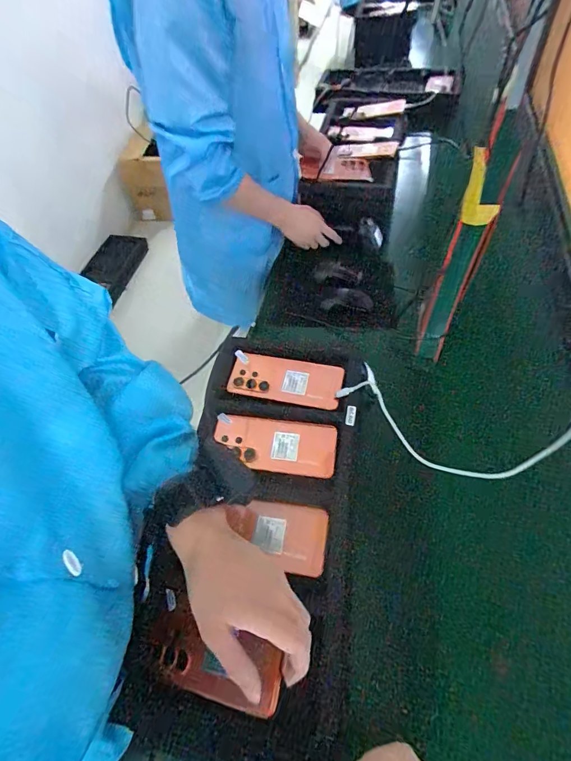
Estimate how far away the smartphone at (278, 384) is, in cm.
60.0
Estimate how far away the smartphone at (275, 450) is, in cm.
54.6
